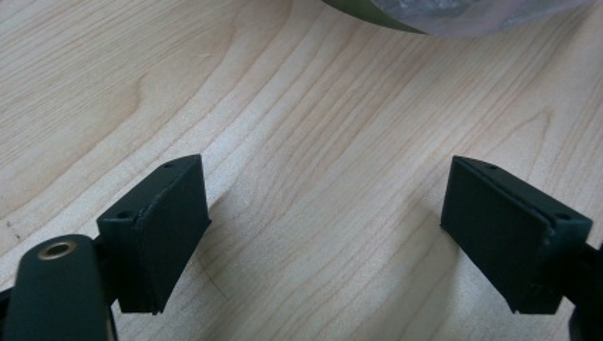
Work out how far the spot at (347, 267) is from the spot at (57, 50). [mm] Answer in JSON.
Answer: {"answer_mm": 156}
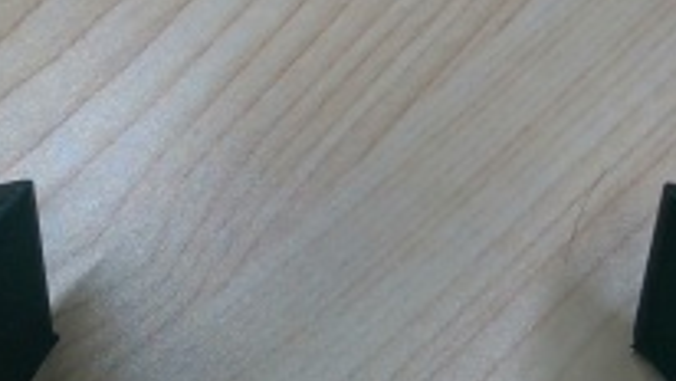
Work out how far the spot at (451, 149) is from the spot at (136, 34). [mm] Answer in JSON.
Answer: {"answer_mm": 58}
